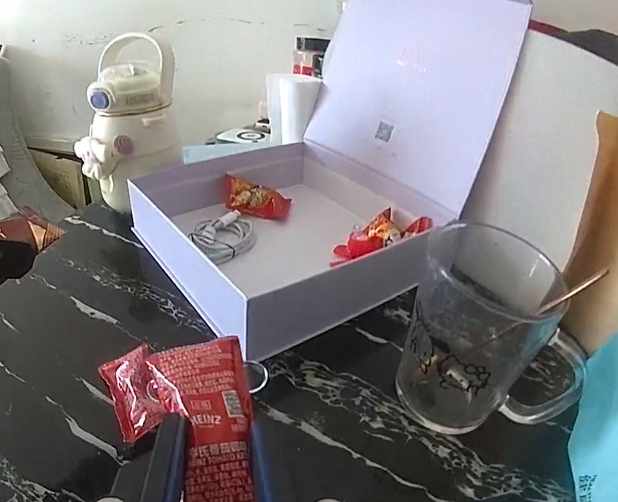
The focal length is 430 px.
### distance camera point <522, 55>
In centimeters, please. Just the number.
32.0

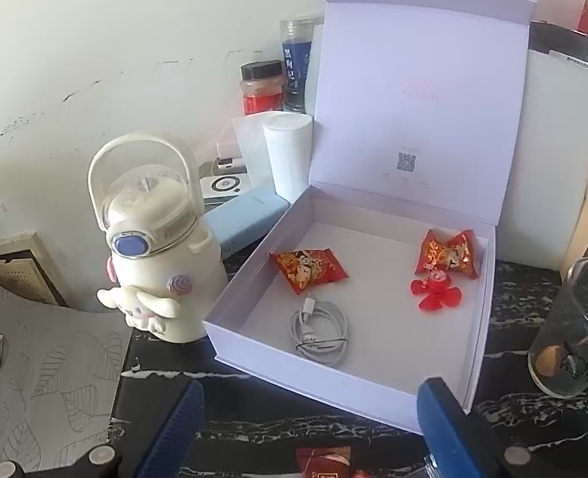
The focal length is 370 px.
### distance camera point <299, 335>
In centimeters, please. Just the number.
33.0

